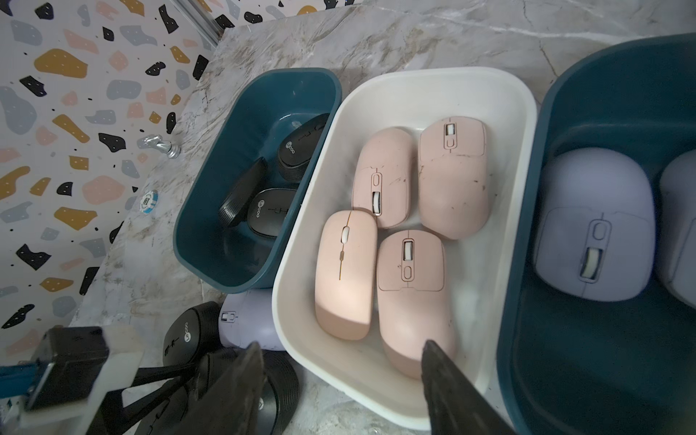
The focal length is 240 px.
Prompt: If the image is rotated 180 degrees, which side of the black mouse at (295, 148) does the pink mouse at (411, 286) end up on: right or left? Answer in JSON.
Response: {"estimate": "left"}

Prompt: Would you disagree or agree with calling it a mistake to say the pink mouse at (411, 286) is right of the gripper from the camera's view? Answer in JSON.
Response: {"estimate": "disagree"}

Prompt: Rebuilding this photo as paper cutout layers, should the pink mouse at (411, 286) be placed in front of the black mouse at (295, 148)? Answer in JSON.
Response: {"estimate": "yes"}

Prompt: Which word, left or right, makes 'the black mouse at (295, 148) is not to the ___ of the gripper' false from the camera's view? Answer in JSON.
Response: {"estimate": "left"}

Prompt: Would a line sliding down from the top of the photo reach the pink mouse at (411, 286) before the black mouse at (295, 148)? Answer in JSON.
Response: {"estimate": "no"}

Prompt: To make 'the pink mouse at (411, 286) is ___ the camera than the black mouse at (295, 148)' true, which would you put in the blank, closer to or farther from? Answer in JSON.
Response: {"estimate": "closer to"}

